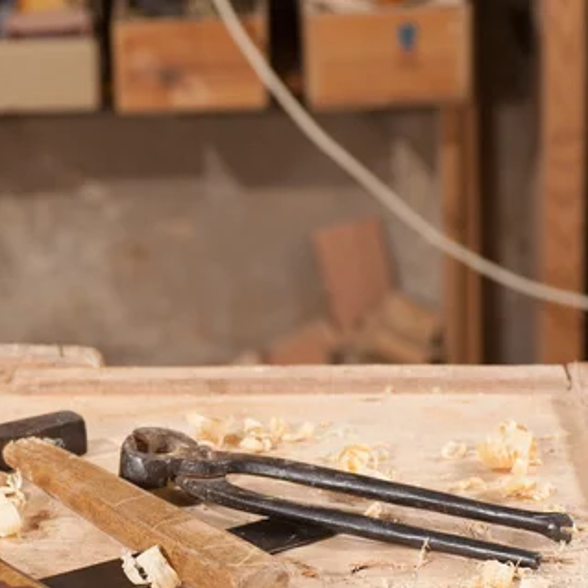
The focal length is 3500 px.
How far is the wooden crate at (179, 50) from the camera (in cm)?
279.9
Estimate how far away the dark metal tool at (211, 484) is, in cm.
190.8
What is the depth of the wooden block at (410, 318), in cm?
308.1
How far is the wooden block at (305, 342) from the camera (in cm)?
318.6
